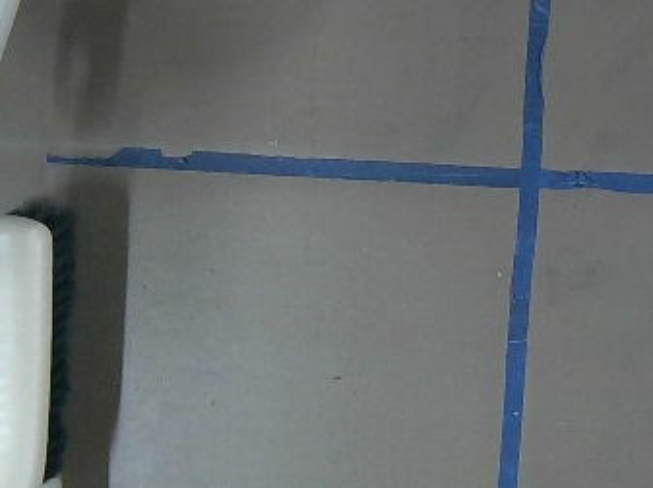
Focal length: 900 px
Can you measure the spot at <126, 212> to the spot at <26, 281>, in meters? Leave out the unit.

0.069

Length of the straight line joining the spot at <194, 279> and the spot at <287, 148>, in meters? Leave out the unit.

0.084

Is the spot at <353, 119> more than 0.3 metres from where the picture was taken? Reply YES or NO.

YES.

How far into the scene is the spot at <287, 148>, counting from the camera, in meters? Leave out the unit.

0.468

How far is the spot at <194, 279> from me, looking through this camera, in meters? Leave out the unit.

0.478

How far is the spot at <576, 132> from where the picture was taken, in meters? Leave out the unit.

0.453

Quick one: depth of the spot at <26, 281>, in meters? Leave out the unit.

0.431

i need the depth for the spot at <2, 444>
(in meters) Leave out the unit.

0.435

